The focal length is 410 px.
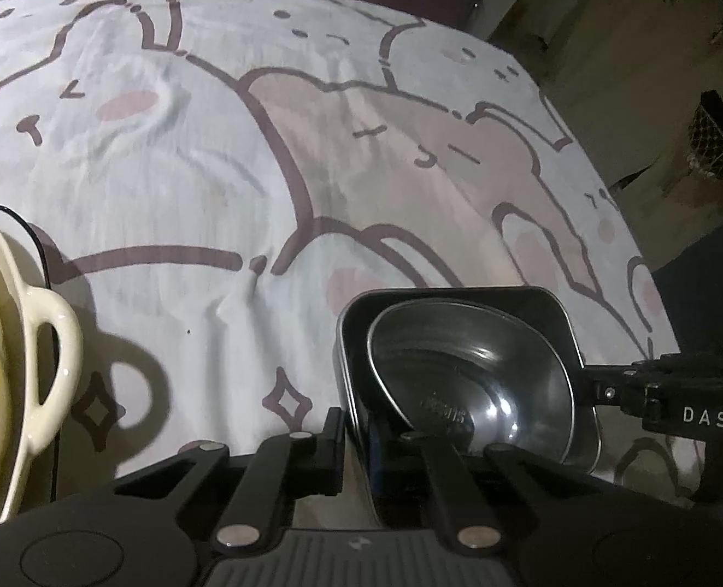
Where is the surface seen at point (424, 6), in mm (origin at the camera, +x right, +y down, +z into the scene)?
(308, -1424, 1632)

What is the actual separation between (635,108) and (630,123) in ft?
0.356

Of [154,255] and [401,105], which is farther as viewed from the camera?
[401,105]

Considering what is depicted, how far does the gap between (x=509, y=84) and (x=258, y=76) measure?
0.376 meters

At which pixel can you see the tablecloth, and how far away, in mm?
(195, 170), 245 mm

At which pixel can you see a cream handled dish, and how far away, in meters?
(48, 355), 0.124 meters

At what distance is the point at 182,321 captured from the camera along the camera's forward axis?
19.9 centimetres

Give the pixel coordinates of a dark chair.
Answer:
(714,284)

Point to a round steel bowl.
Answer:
[469,371]

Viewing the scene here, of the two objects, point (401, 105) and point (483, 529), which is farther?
point (401, 105)

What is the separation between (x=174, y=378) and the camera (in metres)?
0.185

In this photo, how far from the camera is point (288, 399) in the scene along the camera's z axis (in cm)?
20.3

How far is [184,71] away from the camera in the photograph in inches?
11.18

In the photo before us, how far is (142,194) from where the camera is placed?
222mm

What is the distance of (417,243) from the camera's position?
28.7 centimetres

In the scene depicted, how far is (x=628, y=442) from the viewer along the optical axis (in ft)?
0.941

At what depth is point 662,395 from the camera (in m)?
0.135

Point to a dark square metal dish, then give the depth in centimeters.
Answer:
[469,297], 20.0 centimeters

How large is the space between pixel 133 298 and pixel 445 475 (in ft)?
0.603

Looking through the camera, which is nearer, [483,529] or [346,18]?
[483,529]

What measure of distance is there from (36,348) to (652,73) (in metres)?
2.870

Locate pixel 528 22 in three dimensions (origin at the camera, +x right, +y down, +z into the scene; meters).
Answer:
(1.227, -2.043, 2.358)
